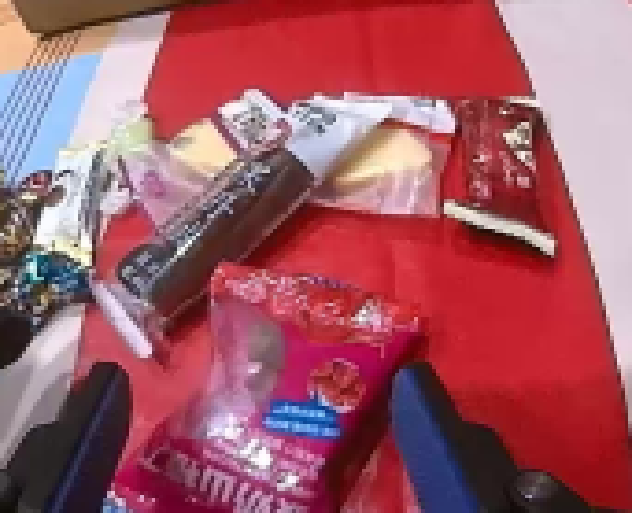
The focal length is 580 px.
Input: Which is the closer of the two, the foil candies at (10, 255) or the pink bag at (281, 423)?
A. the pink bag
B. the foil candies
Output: A.
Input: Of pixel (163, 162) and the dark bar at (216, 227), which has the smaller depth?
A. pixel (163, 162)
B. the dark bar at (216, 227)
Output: B.
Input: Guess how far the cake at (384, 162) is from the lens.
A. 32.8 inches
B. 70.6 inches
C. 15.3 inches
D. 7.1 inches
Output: D.
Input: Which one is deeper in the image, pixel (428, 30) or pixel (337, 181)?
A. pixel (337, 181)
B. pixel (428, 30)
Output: B.
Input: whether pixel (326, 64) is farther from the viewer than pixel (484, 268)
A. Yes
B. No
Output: A.
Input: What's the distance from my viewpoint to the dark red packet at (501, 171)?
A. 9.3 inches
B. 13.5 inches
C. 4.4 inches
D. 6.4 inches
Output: D.
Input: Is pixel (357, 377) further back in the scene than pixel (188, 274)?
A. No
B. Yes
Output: A.
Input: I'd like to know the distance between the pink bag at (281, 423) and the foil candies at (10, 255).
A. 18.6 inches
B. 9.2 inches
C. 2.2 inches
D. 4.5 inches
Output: D.
